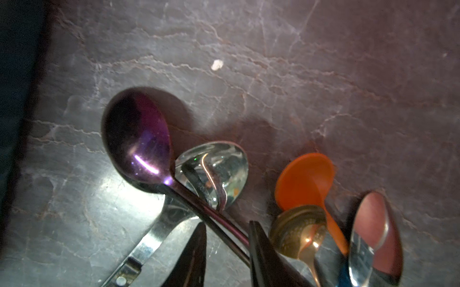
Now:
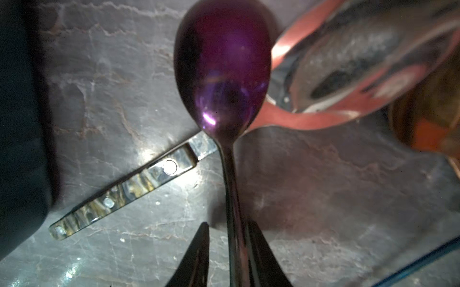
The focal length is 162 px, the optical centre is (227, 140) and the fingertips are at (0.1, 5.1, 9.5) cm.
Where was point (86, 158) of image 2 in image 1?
[38, 236]
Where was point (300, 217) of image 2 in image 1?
out of view
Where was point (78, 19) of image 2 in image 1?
[67, 136]
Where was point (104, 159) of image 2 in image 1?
[56, 238]
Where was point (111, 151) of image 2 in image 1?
[65, 233]
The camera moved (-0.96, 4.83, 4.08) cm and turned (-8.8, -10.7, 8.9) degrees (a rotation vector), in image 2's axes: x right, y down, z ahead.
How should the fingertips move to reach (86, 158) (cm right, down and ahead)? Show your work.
Match in image 1: (38, 236)
Lens distortion: small, but non-square pixels can throw off triangulation
Depth ~ 9.7 cm
Right of the camera = (x - centre x) * depth / focal length = (86 - 227) * 9.7 / 162 = -8.4 cm
Down from the camera = (y - centre y) * depth / focal length = (158 - 140) * 9.7 / 162 = 1.1 cm
Offset = (right, down, depth) - fingertips = (-8.4, 1.1, 9.7) - (0.1, 5.1, 9.5) = (-8.5, -4.0, 0.2) cm
Is that point where the fingertips would close? no
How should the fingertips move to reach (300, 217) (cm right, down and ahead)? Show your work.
Match in image 1: out of view, so can't triangulate
Depth ~ 9.5 cm
Right of the camera ~ 4.3 cm
Down from the camera ~ 4.2 cm
Offset = (right, down, depth) - fingertips = (4.3, 4.2, 9.5) - (0.1, 5.1, 9.5) = (4.2, -0.9, 0.0) cm
Is that point where the fingertips would close? maybe
